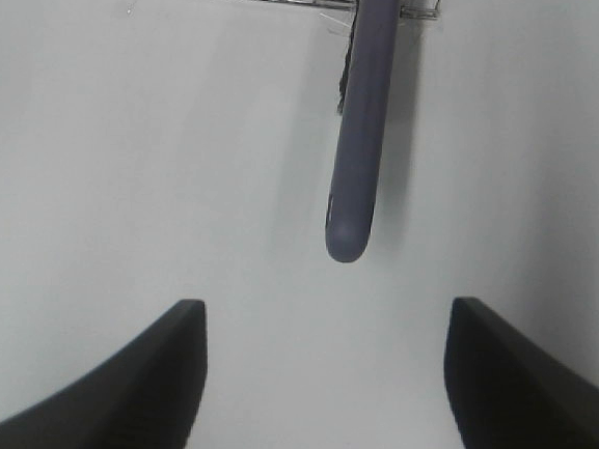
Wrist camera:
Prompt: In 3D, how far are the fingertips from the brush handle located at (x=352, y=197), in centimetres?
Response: 19.3 cm

